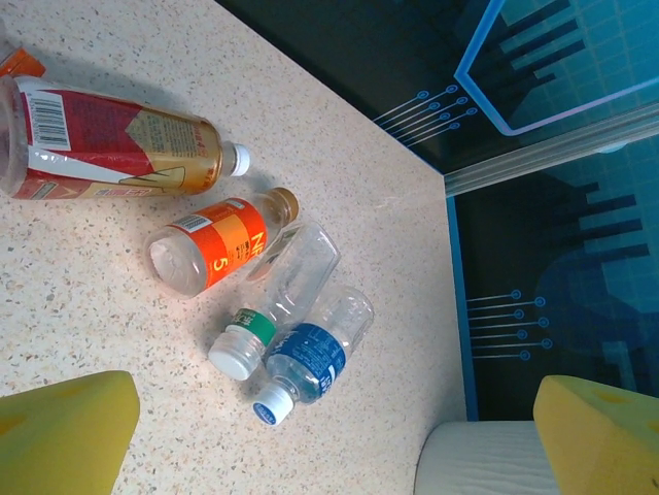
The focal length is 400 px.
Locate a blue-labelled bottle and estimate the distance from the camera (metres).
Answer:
(314, 356), 0.361 metres

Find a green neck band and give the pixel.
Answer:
(253,326)

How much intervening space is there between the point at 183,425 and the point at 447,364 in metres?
0.476

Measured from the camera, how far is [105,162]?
0.831 ft

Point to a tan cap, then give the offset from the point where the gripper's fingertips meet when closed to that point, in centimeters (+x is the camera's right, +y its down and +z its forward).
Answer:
(289, 201), offset (-4.1, -7.9, 30.7)

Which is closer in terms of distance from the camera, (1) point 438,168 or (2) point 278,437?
(2) point 278,437

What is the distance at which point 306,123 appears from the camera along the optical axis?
52.1 centimetres

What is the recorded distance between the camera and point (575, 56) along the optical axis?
1.789 feet

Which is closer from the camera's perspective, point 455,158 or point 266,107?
point 266,107

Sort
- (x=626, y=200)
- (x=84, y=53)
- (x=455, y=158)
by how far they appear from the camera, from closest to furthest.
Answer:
(x=84, y=53) < (x=626, y=200) < (x=455, y=158)

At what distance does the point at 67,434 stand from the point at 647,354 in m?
0.759

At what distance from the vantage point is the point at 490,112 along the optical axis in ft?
2.171

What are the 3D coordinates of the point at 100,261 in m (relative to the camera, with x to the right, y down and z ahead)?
(-0.171, 0.011, 0.297)

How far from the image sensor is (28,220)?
0.878 ft

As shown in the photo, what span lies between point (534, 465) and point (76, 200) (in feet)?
1.743

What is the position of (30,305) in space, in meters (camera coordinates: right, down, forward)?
(-0.195, 0.038, 0.259)

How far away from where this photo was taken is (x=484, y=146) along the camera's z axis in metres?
0.760

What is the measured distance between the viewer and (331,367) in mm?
367

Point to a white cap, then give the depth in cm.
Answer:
[241,160], 36.2 cm

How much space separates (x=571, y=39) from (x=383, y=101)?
261mm

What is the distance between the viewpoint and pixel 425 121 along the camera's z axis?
68.3cm
